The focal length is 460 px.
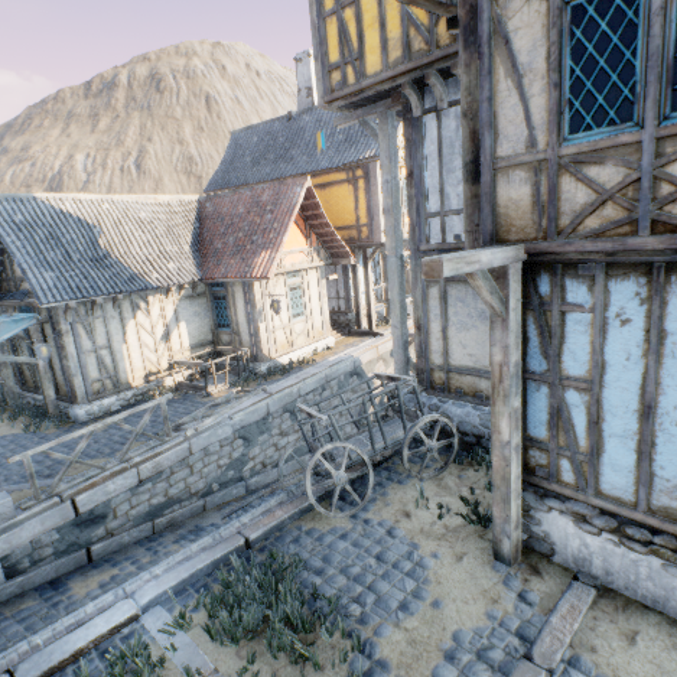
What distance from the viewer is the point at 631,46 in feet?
14.0

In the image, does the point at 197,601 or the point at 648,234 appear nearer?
the point at 648,234

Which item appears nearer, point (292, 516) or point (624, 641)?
point (624, 641)

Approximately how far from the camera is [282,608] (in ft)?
17.7

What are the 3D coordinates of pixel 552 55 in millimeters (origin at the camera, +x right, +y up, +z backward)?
(2125, 2820, -4725)

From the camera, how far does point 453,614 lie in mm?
5399

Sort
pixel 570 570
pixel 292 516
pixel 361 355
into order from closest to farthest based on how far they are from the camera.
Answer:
pixel 570 570 → pixel 292 516 → pixel 361 355

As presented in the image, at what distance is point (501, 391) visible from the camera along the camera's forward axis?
221 inches

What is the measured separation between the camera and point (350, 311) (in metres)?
20.4

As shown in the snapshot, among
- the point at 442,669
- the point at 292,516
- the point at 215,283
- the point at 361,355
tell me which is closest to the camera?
the point at 442,669

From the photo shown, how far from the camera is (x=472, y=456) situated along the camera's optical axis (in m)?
8.80

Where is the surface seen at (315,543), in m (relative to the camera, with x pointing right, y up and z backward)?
(-0.35, -3.06, -6.83)

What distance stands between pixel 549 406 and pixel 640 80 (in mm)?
3499

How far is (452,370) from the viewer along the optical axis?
9.21 m

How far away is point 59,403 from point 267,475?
6.50m

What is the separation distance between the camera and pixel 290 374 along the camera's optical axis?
50.9ft

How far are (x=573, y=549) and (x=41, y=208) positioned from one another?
15.4 meters

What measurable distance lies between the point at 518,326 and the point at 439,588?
3.40 m

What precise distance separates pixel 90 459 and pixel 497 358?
30.4 feet

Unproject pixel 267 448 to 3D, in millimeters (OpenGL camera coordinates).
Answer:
(-2068, -3192, -13286)

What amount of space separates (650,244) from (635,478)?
8.43 ft

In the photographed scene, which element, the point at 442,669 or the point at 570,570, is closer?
the point at 442,669

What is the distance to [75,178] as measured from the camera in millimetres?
74165
